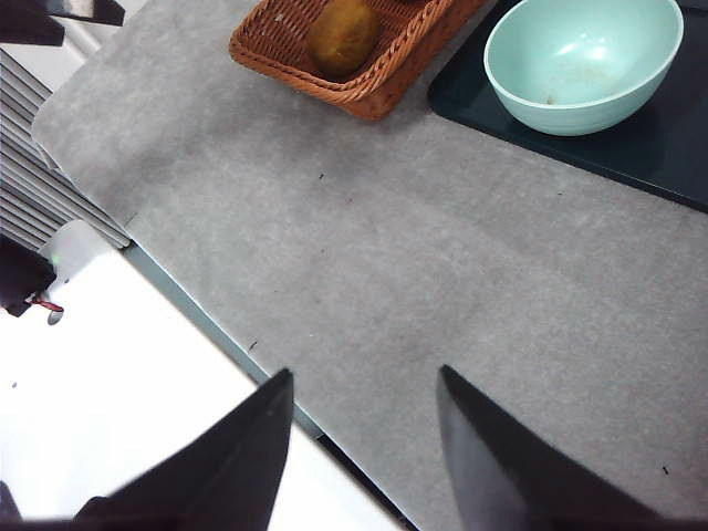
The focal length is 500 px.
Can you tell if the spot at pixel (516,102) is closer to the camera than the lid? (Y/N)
no lid in view
Depth reading at the spot at pixel (156,243)? Round it. Spell it out.
forty-seven centimetres
What is the distance between the spot at pixel (139,340) and the small oval yellowish fruit located at (343,35), measured point to point? Round it. Spell it out.
thirty-two centimetres
